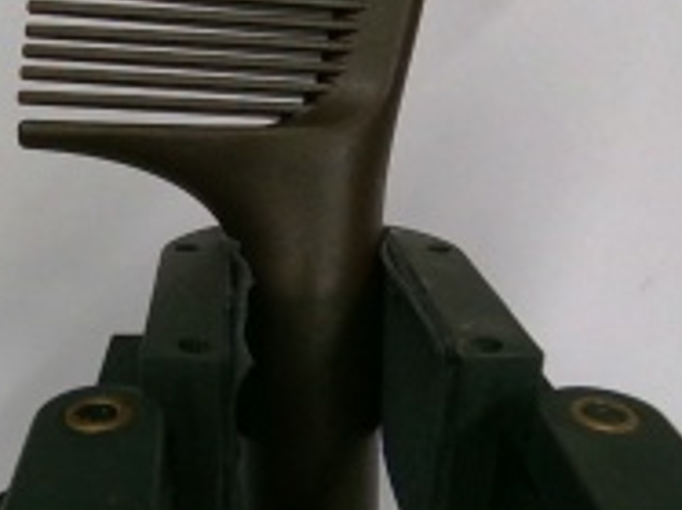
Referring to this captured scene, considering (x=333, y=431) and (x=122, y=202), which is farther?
(x=122, y=202)

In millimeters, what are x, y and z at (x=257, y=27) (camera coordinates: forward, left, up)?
(107, 11, 30)

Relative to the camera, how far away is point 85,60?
0.100 m

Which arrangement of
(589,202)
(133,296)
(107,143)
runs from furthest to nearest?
(589,202) → (133,296) → (107,143)

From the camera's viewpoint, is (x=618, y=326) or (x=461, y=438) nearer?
(x=461, y=438)

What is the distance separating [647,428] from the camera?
0.244 feet

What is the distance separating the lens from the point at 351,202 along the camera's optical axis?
0.104 metres

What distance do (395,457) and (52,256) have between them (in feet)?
0.332

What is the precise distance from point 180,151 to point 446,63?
4.55 inches

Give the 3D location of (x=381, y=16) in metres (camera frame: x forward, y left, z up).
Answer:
(0.108, -0.005, 0.032)

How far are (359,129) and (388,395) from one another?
0.113 feet

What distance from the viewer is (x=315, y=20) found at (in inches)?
4.22

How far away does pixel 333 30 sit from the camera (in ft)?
0.355

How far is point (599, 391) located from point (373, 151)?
4.3cm

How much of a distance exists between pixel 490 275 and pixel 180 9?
0.321ft

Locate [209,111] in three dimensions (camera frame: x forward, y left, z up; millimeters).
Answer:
(105, 18, 19)

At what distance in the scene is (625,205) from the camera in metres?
0.189

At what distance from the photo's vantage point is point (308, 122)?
0.104 meters

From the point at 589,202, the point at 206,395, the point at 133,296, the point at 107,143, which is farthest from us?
the point at 589,202

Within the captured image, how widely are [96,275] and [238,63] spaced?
7.7 centimetres

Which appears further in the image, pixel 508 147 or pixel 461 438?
pixel 508 147

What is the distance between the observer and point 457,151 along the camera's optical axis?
191 millimetres

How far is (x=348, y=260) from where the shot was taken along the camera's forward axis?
0.103m
